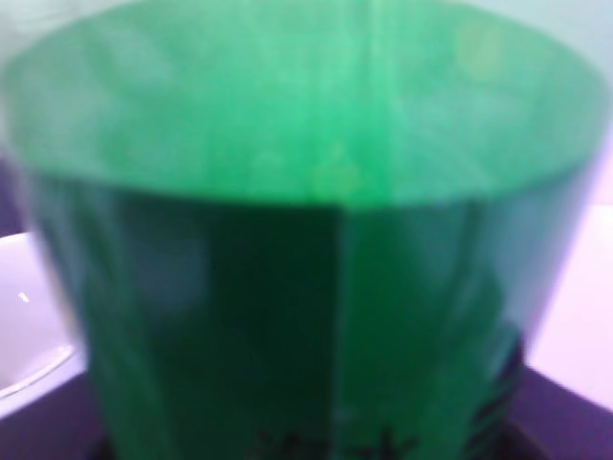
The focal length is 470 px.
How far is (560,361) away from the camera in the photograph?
0.220m

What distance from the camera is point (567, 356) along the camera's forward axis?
222 mm

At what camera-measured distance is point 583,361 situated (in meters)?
0.220

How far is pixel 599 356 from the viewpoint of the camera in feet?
0.725
